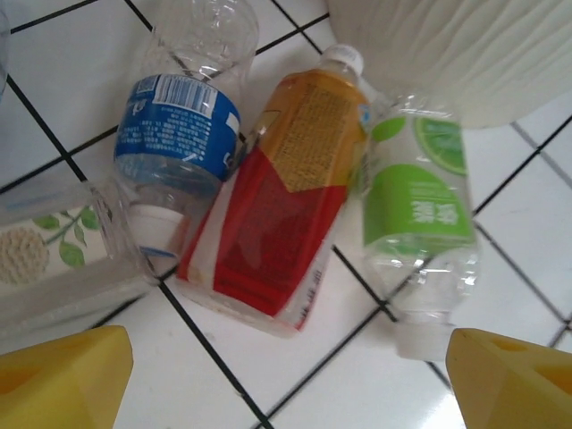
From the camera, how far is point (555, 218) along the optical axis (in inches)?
10.89

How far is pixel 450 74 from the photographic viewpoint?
23.6 centimetres

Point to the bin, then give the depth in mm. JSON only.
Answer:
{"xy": [464, 54], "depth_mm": 219}

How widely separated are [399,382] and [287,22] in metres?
0.278

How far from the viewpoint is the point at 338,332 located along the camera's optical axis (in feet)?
0.720

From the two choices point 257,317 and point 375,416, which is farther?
point 375,416

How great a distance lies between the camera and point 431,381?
0.221 m

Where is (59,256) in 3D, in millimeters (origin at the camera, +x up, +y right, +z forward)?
(-17, -96, 150)

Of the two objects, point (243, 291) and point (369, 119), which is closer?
point (243, 291)

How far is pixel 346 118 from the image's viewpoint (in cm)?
19.2

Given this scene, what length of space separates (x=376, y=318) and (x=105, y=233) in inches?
6.53

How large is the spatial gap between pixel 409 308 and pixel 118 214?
161 mm

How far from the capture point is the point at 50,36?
0.798 ft

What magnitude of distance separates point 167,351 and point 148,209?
84 mm

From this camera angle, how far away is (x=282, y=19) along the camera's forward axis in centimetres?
28.6

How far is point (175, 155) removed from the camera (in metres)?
0.171

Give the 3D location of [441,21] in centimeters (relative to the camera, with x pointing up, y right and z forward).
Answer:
(11.7, 9.5, 21.0)

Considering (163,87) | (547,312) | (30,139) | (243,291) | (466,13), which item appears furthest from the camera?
(547,312)
